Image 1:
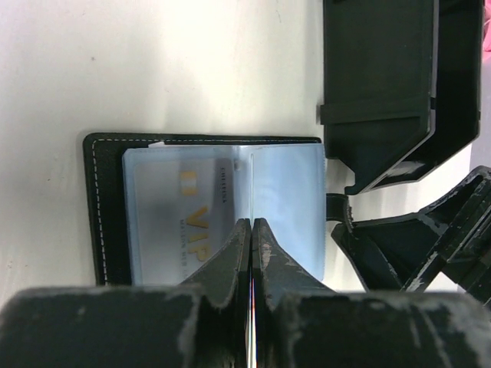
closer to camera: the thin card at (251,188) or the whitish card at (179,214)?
the whitish card
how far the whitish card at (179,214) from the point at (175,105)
about 5.2 cm
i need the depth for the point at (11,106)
about 11.7 cm
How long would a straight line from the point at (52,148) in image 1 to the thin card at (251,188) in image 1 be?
about 9.9 cm
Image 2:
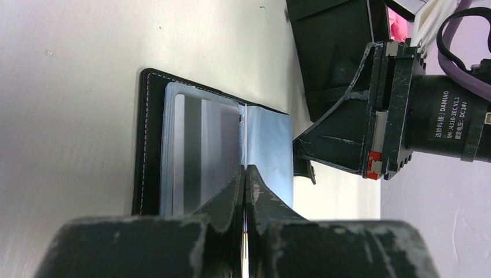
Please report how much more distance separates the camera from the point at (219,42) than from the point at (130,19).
about 5.3 cm
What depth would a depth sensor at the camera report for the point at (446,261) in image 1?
about 16.4 cm
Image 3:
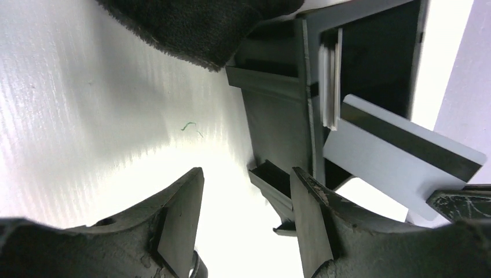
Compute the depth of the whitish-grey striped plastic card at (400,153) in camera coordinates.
about 15.2 cm
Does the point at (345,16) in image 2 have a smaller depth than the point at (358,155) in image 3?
no
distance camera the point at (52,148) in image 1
about 12.6 cm
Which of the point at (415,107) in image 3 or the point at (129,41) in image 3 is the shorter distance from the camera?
the point at (129,41) in image 3
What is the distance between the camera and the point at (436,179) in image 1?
about 42.5 cm
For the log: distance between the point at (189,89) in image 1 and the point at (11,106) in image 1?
about 7.4 cm
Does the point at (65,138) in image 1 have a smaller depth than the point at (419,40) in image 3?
yes
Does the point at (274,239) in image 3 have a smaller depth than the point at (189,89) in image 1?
no
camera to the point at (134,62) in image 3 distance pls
about 13.9 cm
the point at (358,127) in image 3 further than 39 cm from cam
no
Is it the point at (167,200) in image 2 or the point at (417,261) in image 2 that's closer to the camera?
the point at (417,261) in image 2
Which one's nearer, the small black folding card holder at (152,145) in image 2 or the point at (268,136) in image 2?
the small black folding card holder at (152,145) in image 2
